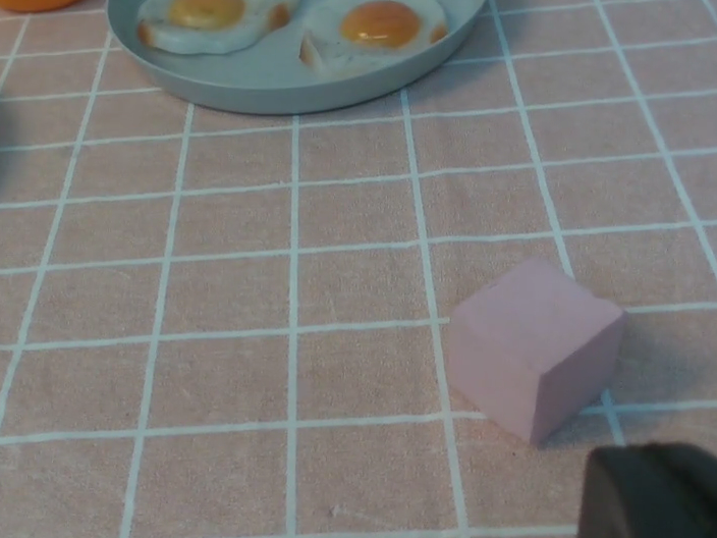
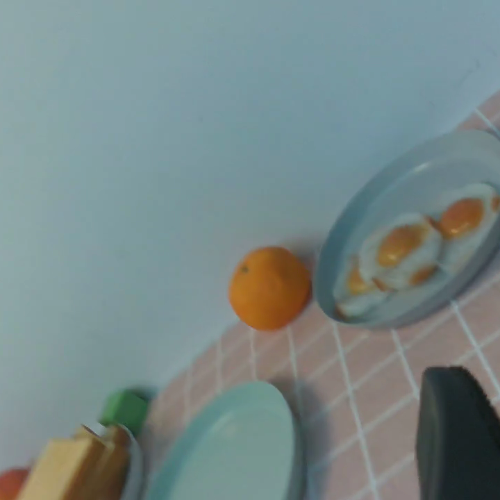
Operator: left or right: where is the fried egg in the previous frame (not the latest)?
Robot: Left
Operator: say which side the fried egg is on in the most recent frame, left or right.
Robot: Right
